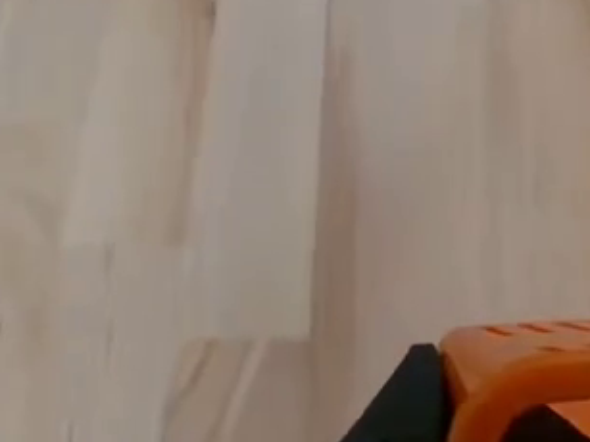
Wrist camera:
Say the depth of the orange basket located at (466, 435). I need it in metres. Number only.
0.07
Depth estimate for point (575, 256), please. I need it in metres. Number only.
0.20
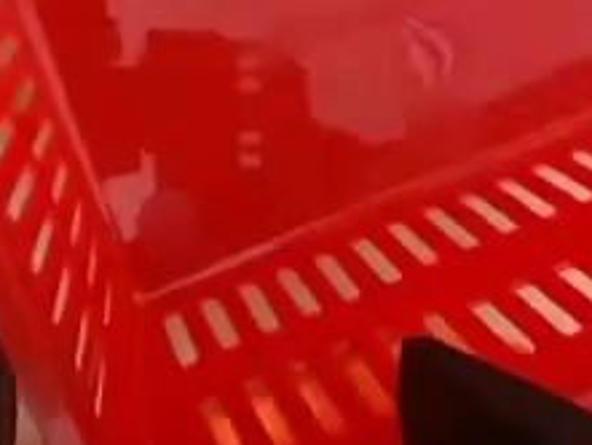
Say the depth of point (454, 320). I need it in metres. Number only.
0.13
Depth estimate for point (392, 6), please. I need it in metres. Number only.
0.15
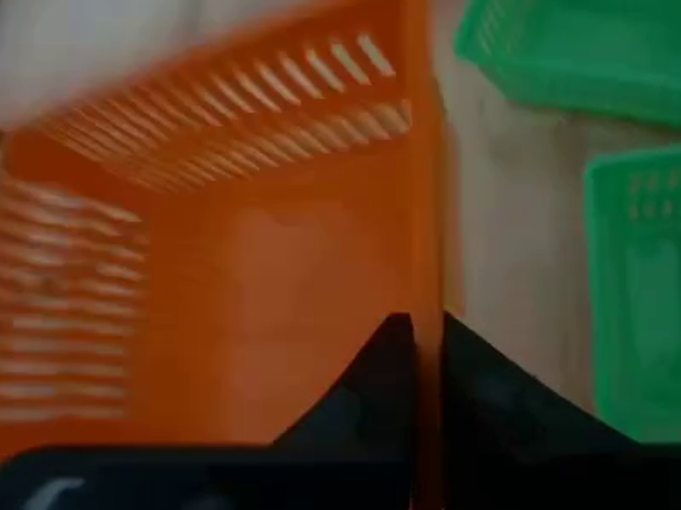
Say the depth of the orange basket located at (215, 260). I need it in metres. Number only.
0.19
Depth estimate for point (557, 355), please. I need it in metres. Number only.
0.25
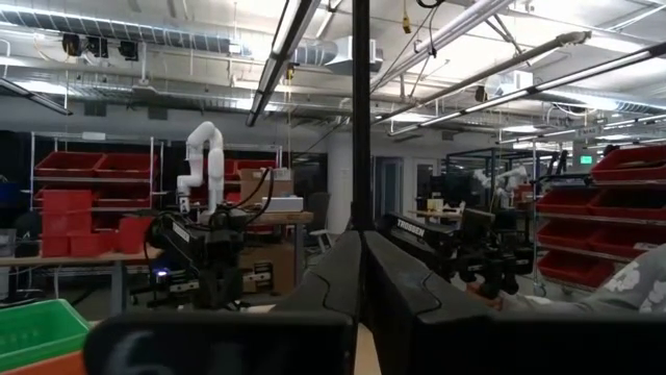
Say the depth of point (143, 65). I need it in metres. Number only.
3.88
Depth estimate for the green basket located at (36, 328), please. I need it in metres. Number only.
0.30
